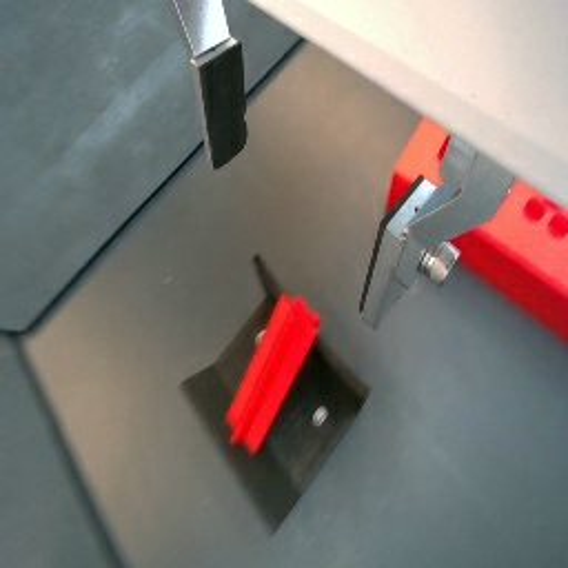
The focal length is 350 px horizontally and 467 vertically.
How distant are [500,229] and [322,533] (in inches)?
9.50

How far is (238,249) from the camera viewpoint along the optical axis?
371 mm

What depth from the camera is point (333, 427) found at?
0.302 meters

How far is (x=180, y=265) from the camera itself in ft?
1.229

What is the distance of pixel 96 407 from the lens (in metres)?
0.343

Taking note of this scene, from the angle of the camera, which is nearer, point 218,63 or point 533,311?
point 218,63

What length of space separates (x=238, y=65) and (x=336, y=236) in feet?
0.759

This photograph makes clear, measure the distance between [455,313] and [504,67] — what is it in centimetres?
29.6

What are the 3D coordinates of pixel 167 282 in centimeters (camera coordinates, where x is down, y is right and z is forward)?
(-0.1, -11.8, 37.1)

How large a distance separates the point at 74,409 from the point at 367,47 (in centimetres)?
37.5

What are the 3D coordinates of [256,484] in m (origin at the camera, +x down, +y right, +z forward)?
(0.120, -0.017, 0.273)

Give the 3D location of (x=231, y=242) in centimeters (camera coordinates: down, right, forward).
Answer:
(-3.3, -4.9, 37.4)

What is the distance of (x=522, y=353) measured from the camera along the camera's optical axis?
30.5 centimetres

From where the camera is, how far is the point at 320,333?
1.096ft

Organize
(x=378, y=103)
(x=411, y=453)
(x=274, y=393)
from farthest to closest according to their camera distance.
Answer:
(x=378, y=103) > (x=411, y=453) > (x=274, y=393)

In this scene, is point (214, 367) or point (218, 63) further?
point (214, 367)

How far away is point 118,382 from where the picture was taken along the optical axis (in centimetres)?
34.7

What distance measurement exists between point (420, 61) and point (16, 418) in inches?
15.85

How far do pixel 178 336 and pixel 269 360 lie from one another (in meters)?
0.129

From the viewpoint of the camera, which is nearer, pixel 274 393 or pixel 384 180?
pixel 274 393

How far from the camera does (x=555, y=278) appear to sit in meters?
0.270

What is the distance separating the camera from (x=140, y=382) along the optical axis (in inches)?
13.54

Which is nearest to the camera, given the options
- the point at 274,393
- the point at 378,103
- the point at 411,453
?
the point at 274,393
